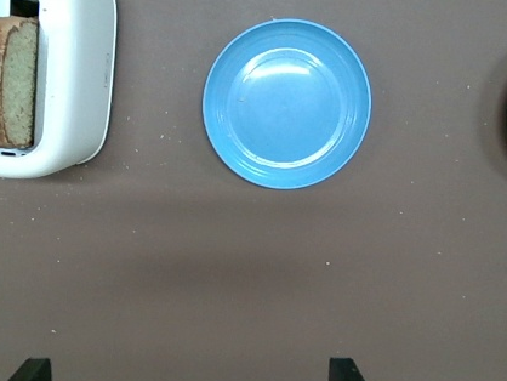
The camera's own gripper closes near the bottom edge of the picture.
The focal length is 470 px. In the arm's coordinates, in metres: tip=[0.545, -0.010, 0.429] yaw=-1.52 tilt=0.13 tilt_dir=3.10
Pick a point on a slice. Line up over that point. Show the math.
Slice: at (11, 38)
Spot straight below the gripper: (217, 162)
Gap right in the picture ≈ -0.150 m
Gap up in the picture ≈ 0.135 m
Picture right, in the arm's axes = (cos(yaw), sin(yaw)) = (cos(-1.52), sin(-1.52)) = (0.051, -0.999)
Picture up, in the arm's axes = (-sin(yaw), cos(yaw)) = (0.999, 0.051)
Move = gap right · picture right + gap up · picture up = -0.150 · (0.051, -0.999) + 0.135 · (0.999, 0.051) = (0.127, 0.157) m
Goal = tip + move = (0.545, -0.010) + (0.127, 0.157) = (0.672, 0.147) m
Length of the move = √(0.127² + 0.157²) = 0.202 m
Lined up before moving (within 0.02 m)? 0.202 ≥ 0.02, so no
